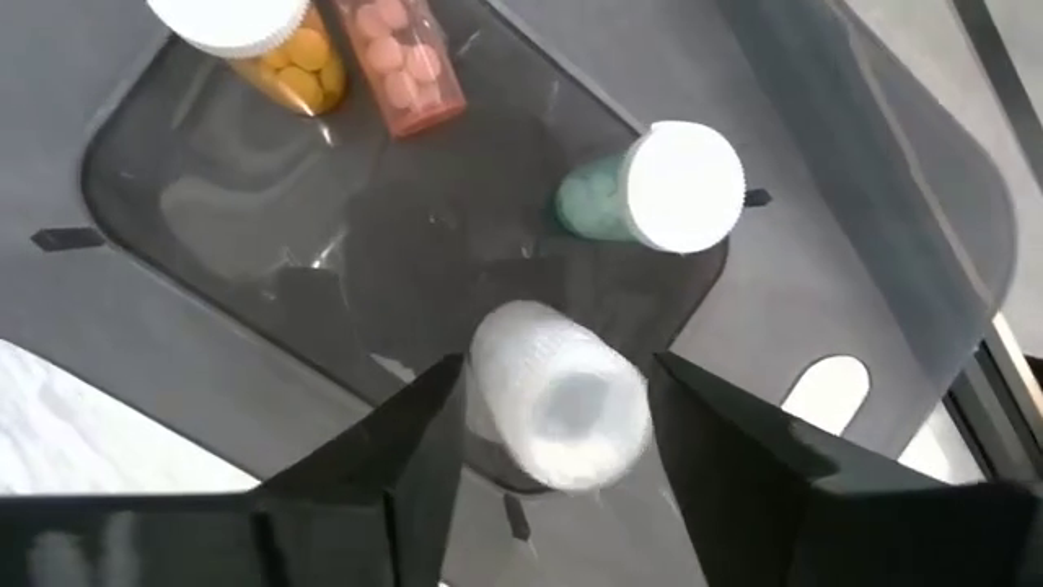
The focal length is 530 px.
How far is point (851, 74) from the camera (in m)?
0.180
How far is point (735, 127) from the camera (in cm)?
17.5
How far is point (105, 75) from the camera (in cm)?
14.3
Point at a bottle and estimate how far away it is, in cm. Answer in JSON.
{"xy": [393, 30], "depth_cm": 14.2}
